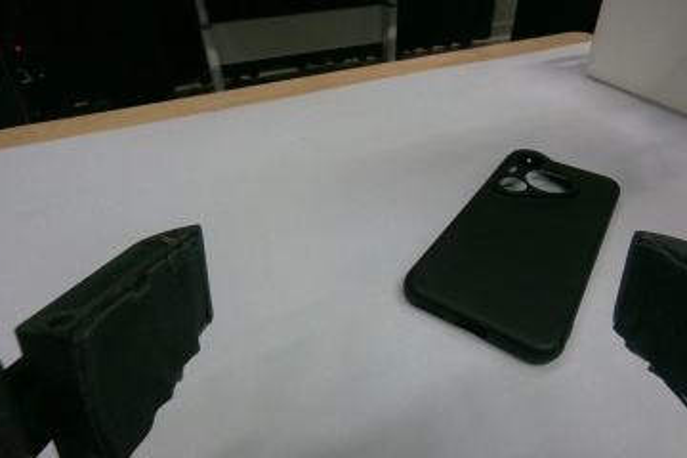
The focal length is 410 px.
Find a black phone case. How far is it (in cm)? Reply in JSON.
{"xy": [516, 250], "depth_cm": 21.8}
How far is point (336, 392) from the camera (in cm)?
16.6
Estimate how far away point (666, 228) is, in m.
0.250
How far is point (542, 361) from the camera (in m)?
0.175
